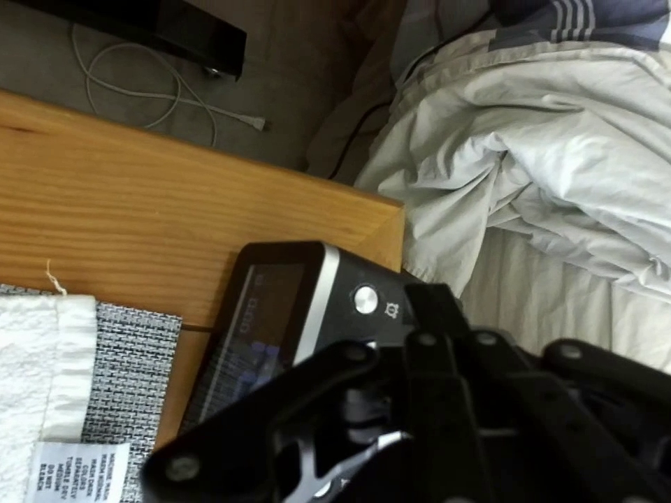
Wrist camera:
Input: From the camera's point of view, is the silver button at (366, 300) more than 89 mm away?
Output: yep
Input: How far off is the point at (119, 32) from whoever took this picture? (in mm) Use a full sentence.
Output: Seen from the camera, the point at (119, 32) lies at a depth of 729 mm.
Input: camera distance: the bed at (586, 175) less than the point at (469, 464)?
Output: nope
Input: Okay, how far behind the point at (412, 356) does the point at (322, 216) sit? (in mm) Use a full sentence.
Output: The depth gap between the point at (412, 356) and the farther point at (322, 216) is 142 mm.
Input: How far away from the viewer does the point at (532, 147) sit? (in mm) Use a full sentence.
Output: The z-distance from the camera to the point at (532, 147) is 412 mm.
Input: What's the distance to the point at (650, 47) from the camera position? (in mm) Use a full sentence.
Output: The camera sees the point at (650, 47) at a depth of 447 mm.
